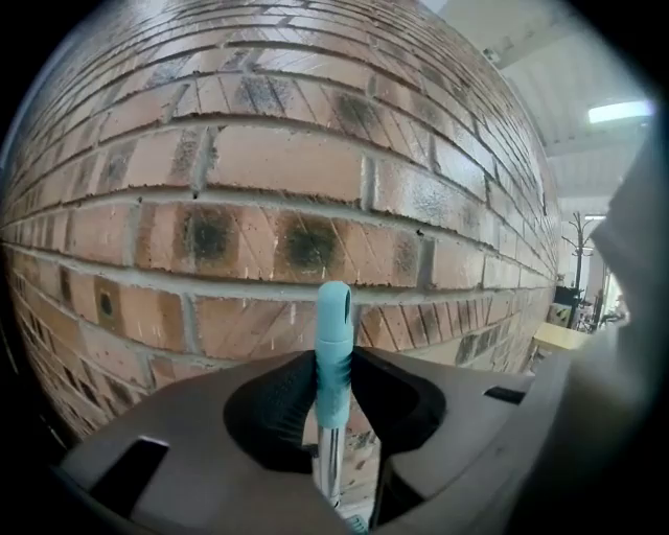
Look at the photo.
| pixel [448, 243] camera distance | 14.3 cm. |
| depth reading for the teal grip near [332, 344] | 8.9 cm. |
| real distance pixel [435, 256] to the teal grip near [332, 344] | 12.4 cm. |
